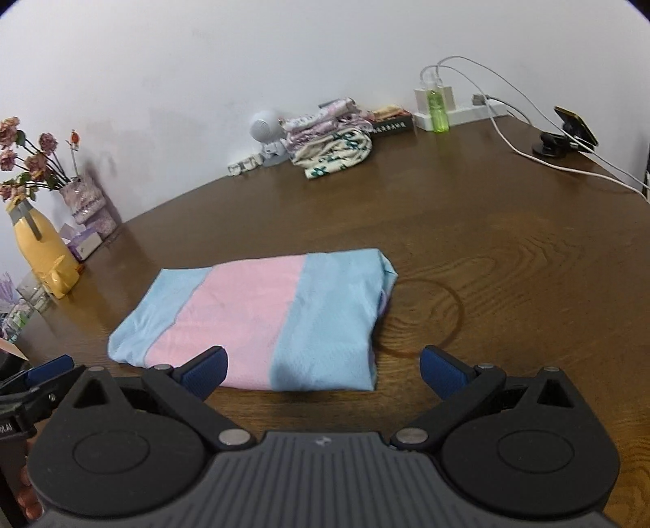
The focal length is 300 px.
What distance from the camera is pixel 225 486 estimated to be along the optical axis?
4.0 centimetres

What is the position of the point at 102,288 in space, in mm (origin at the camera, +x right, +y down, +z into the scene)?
(-448, 26, 493)

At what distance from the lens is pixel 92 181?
2.542 feet

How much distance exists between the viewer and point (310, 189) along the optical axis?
1.569ft

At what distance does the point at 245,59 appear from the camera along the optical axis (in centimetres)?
57.6

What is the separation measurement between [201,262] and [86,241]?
67.4 cm

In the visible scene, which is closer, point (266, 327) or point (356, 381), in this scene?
point (356, 381)

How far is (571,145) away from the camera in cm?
32.1

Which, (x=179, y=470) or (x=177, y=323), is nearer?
(x=179, y=470)

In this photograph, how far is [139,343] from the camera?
281 millimetres

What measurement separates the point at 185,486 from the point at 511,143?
55.9 centimetres

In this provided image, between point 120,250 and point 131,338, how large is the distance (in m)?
0.455

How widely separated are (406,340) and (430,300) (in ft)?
0.136

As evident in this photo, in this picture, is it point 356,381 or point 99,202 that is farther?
point 99,202

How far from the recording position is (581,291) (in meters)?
0.175

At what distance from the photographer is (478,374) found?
86 millimetres

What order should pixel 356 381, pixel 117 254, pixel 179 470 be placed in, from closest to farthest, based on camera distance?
1. pixel 179 470
2. pixel 356 381
3. pixel 117 254

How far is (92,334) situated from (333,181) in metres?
0.463

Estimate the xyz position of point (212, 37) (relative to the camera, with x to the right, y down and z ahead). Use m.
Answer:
(-0.275, -0.582, 0.533)

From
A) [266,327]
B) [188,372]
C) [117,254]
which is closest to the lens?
[188,372]

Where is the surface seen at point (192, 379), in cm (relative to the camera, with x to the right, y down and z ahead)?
(-4.9, 3.8, 9.9)

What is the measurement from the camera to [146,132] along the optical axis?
0.697 meters

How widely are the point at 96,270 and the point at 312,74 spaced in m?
0.709
